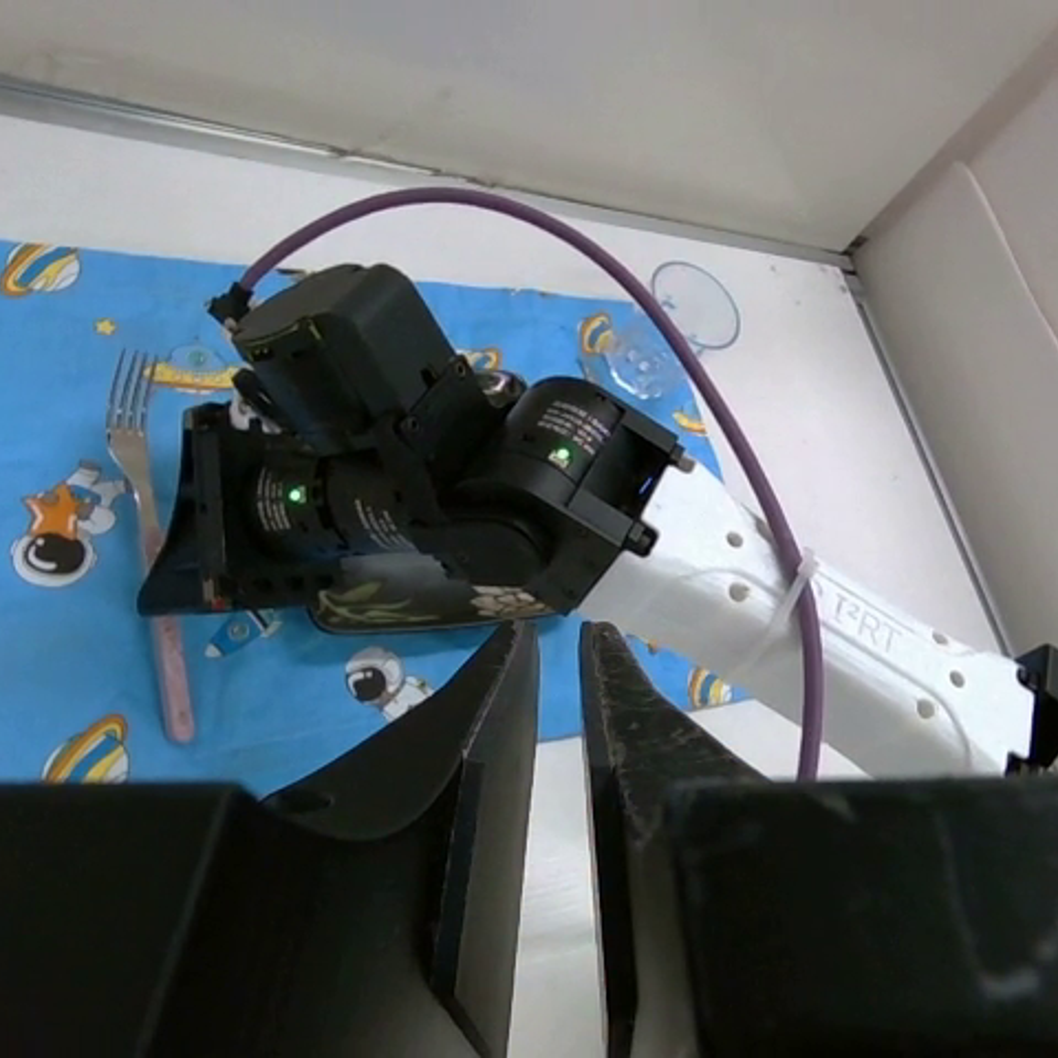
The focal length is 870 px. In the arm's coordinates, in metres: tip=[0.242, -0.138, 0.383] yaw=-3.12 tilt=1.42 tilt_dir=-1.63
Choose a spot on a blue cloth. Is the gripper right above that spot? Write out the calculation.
Blue cloth: pixel (31, 644)
Where the gripper would land: (236, 892)
Gap right in the picture: about -0.122 m
Gap up in the picture: about 0.113 m
Picture right, in the arm's axes = (cos(yaw), sin(yaw)) = (cos(-3.12), sin(-3.12)) = (-1.000, -0.022)
Picture up, in the arm's axes = (-sin(yaw), cos(yaw)) = (0.022, -1.000)
Move = gap right * picture right + gap up * picture up = -0.122 * (-1.000, -0.022) + 0.113 * (0.022, -1.000) = (0.124, -0.110) m
Target = tip + move = (0.242, -0.138) + (0.124, -0.110) = (0.366, -0.248) m
Distance to move = sqrt(0.124^2 + (-0.110)^2) = 0.166 m
Lined up (within 0.02 m)? 0.166 >= 0.02, so no
